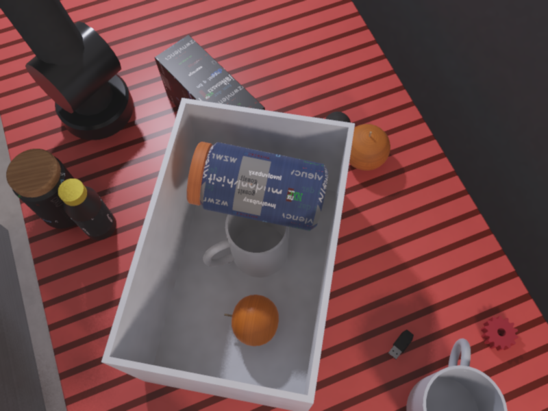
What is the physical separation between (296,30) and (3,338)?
1061 mm

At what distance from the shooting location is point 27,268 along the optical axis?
161.5cm

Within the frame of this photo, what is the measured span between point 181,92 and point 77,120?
15.9 centimetres

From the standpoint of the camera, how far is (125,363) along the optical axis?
502mm

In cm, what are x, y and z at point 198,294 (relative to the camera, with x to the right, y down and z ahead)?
(-9.7, 11.6, 69.8)

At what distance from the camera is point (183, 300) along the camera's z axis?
69.5cm

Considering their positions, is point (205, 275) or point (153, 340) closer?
point (153, 340)

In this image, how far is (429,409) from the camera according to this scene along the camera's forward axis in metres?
0.64

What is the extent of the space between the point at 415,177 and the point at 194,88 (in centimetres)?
33.0

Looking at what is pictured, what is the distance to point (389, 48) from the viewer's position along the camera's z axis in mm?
1048

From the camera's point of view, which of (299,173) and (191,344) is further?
(191,344)

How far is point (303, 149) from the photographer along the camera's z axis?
0.67 m

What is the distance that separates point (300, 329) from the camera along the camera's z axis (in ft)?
2.22

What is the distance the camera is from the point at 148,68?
0.85 metres

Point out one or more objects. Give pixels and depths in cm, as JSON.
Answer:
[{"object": "jar", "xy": [257, 185], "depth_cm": 57.4}, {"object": "mug", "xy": [457, 387], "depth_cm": 64.5}, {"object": "bottle", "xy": [87, 209], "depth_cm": 65.8}, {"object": "gear", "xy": [504, 331], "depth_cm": 66.2}]

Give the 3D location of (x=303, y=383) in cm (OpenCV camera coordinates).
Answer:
(3.5, 21.5, 65.1)

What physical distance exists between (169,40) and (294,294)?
46.4 cm

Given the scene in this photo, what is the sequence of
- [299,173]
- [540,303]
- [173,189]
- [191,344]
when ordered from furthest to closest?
1. [540,303]
2. [191,344]
3. [173,189]
4. [299,173]
